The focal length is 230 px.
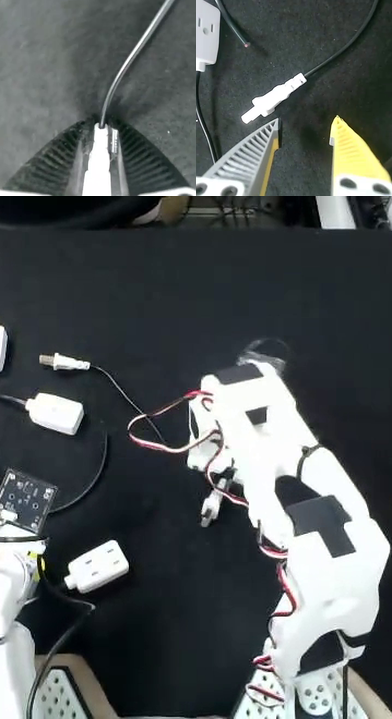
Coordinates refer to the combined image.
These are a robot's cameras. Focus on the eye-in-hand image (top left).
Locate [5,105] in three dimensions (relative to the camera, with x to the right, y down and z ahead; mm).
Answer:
(-46, 4, 118)

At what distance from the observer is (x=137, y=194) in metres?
0.082

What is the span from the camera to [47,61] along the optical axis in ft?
0.336

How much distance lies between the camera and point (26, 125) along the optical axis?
0.412 feet

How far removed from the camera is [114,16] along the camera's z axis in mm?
90

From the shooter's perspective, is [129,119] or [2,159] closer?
[129,119]

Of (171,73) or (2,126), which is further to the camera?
(2,126)

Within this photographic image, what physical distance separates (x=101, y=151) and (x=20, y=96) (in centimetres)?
4.9

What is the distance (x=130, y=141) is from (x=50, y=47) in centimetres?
5.6

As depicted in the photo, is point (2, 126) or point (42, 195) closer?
point (42, 195)

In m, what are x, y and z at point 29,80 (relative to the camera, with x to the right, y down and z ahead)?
(-0.032, -0.008, 0.109)

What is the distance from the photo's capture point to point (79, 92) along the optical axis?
0.112 m

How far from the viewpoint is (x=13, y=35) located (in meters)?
0.096

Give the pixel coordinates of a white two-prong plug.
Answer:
(97,163)

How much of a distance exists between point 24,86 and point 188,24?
0.078m

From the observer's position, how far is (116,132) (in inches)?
4.51

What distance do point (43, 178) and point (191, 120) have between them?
81mm

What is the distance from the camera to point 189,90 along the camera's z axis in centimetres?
11.1
